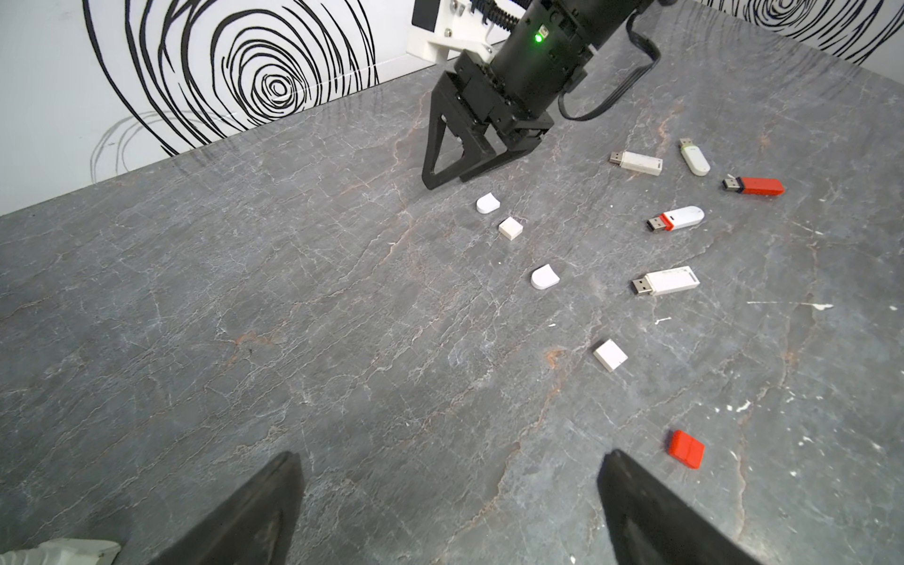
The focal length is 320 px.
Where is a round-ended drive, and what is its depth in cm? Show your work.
Pixel: (677, 218)
Opposite edges: (649, 226), (704, 213)
Apparent size = √((704 − 649)² + (226 − 213)²) = 57 px
Actual size ≈ 5.7 cm
Distance = focal length × actual size ÷ apparent size = 320 × 5.7 ÷ 57 = 32.0 cm
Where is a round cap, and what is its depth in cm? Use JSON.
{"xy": [544, 277], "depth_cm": 28.1}
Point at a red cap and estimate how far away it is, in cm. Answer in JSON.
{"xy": [686, 448], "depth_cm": 21.0}
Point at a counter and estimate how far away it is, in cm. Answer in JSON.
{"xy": [245, 318], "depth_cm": 27.7}
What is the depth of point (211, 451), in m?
0.225
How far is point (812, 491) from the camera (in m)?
0.202
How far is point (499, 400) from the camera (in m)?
0.236
